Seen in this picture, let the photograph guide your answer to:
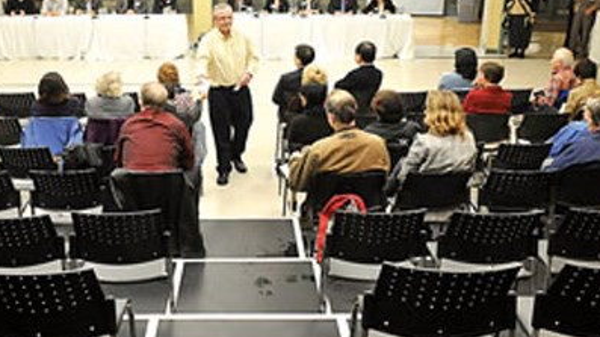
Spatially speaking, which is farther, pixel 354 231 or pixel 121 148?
pixel 121 148

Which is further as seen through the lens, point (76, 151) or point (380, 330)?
point (76, 151)

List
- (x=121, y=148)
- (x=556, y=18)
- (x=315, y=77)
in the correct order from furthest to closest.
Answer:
(x=556, y=18)
(x=315, y=77)
(x=121, y=148)

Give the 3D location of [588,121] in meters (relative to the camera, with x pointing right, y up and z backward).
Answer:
(1.83, 0.30, -4.59)

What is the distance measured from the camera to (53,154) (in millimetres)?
5036

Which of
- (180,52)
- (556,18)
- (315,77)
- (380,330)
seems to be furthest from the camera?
(556,18)

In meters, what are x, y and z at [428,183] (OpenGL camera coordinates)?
(0.77, -0.09, -4.27)

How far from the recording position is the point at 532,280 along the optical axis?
4.51 metres

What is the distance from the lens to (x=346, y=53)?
11.9 m

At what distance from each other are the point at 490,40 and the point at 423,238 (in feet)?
33.4

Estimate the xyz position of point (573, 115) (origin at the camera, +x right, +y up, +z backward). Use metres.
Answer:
(2.15, 0.42, -5.67)

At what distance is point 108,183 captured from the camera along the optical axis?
4.56 metres

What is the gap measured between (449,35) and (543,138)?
981cm

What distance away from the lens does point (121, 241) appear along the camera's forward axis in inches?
141

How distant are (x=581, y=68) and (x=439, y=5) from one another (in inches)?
500

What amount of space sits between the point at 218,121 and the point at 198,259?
6.35ft

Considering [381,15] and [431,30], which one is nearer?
[381,15]

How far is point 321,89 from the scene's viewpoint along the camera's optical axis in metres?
5.26

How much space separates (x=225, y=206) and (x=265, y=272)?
144 centimetres

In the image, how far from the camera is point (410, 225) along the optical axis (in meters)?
3.70

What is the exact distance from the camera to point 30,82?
10.2m

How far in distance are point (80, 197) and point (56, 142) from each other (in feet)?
2.65

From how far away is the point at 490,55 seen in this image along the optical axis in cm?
1322
